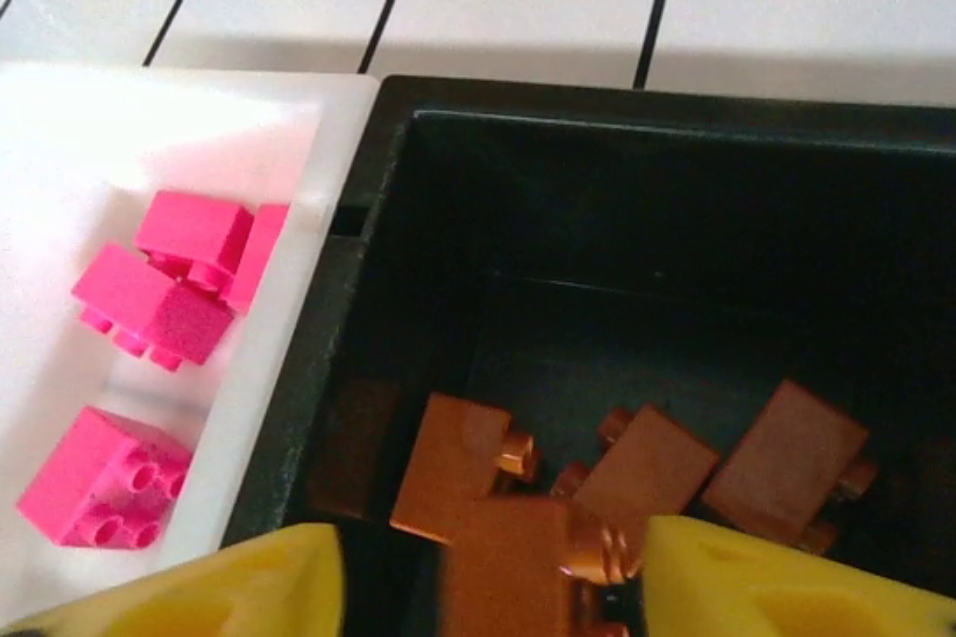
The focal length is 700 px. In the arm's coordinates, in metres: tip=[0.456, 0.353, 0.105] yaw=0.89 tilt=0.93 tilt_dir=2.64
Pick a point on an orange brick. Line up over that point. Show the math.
Orange brick: at (518, 594)
Going straight down, the gripper lands at: (541, 578)
Error right in the image ≈ -0.005 m
Error up in the image ≈ -0.002 m
Image right, in the arm's axes = (cos(yaw), sin(yaw)) = (cos(0.89), sin(0.89)) = (0.629, 0.777)
Image up, in the arm's axes = (-sin(yaw), cos(yaw)) = (-0.777, 0.629)
Move = error right × image right + error up × image up = -0.005 × (0.629, 0.777) + (-0.002) × (-0.777, 0.629) = (-0.002, -0.005) m
Goal = tip + move = (0.456, 0.353) + (-0.002, -0.005) = (0.454, 0.348) m
Length of the move = √((-0.002)² + (-0.005)²) = 0.005 m
Already lined up (within 0.02 m)? 0.005 < 0.02, so yes
